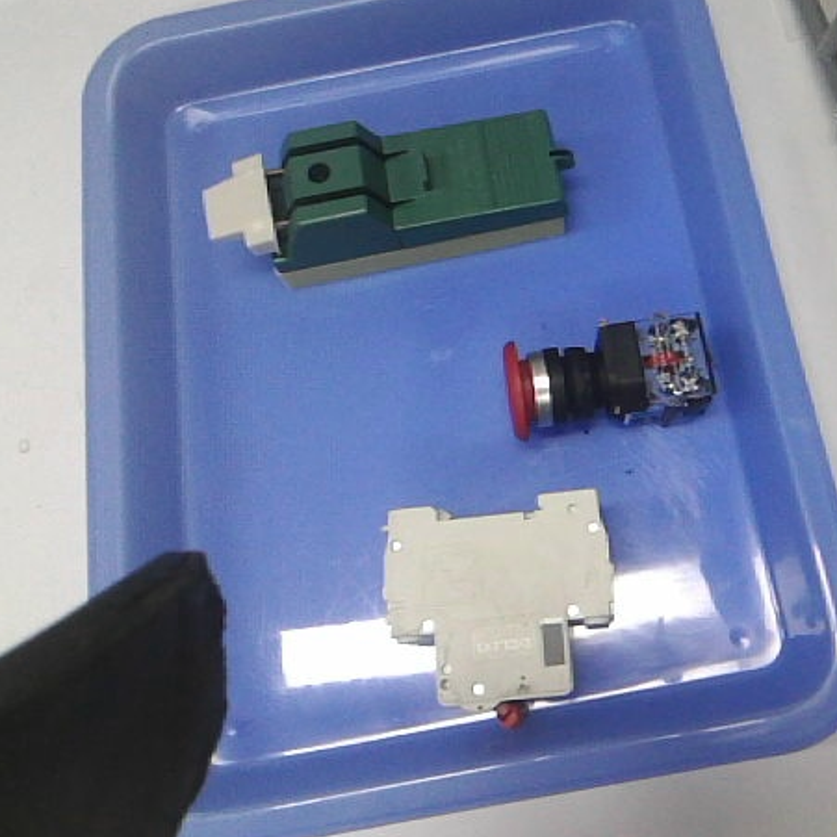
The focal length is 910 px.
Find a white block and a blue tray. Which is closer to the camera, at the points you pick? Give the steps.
White block: pixel (498, 600), depth ≈ 30.0 cm
Blue tray: pixel (182, 474), depth ≈ 35.7 cm
Comparison: 30.0 < 35.7
Answer: white block
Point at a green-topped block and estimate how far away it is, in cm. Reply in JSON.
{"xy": [416, 186], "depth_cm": 35.5}
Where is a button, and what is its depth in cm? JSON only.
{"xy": [615, 373], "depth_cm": 32.8}
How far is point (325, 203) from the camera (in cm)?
33.7
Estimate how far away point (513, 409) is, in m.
0.333
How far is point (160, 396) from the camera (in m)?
0.360
